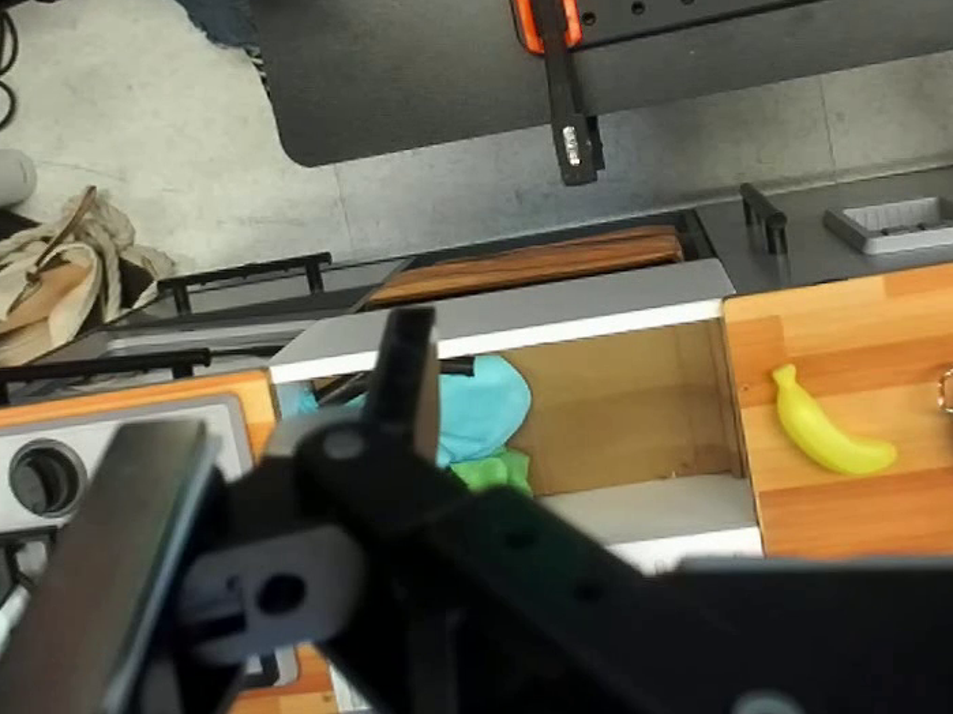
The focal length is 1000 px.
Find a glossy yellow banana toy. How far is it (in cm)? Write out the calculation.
Location: (850, 454)
Opposite edges: (777, 392), (877, 472)
Span in pixels = √((877 − 777)² + (472 − 392)²) = 128 px
True span ≈ 8.2 cm
Distance from the camera = focal length × true span ÷ span in pixels = 1000 × 8.2 ÷ 128 = 64.1 cm
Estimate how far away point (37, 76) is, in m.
1.38
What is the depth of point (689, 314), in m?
0.72
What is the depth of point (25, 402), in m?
0.82
